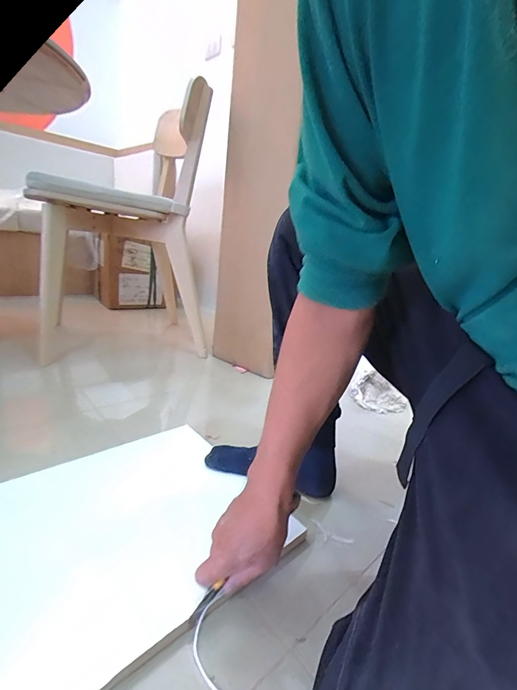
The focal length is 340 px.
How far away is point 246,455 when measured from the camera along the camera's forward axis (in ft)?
1.981

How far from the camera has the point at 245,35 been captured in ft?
3.003

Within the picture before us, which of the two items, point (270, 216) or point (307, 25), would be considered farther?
point (270, 216)

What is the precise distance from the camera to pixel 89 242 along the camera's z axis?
160.2cm

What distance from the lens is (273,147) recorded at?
104.7 cm

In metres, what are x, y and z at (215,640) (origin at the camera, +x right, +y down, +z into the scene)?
(-0.046, 0.311, 0.362)

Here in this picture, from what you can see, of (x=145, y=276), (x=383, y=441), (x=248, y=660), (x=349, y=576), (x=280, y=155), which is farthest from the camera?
(x=145, y=276)

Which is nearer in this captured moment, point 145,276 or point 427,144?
point 427,144

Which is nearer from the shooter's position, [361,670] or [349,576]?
[361,670]

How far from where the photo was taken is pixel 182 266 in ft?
3.583

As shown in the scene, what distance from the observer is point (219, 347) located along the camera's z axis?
1.153 meters

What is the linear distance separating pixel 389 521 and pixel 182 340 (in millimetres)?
1160

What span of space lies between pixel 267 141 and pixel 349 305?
0.900 metres

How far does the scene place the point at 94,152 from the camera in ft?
6.222

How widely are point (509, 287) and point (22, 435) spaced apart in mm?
1329

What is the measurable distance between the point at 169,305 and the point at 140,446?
973 millimetres

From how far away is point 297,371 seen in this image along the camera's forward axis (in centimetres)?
35.3

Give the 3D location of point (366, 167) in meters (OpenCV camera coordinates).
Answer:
(0.080, -0.132, 0.256)

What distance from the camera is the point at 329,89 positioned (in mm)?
233

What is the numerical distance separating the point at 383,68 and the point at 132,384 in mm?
1339

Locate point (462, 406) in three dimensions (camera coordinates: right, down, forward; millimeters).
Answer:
(181, 54, 305)

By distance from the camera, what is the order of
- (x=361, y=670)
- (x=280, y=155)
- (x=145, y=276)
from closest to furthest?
(x=361, y=670) → (x=280, y=155) → (x=145, y=276)

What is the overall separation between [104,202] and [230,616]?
2.810 ft
